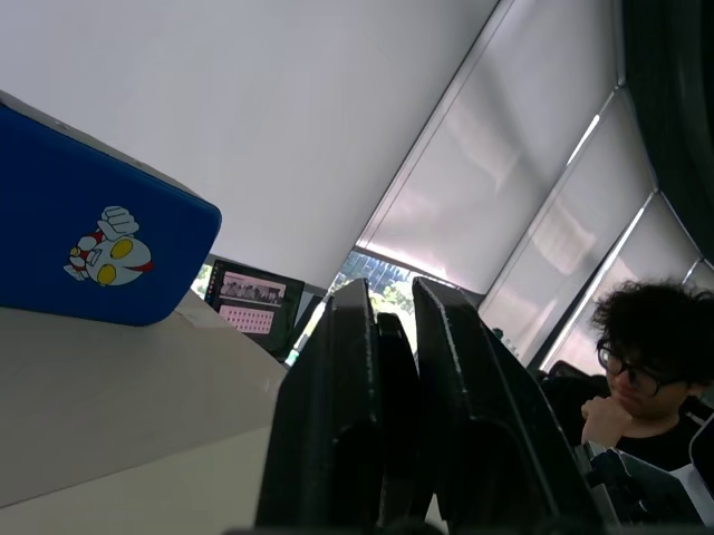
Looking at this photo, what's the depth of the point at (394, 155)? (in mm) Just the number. 1388
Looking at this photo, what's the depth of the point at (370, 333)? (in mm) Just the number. 67
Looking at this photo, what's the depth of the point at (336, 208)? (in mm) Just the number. 1286
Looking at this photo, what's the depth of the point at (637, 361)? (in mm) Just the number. 862
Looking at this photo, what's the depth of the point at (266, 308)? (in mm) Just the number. 1040
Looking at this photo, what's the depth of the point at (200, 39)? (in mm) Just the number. 821
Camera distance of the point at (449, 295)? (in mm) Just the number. 81
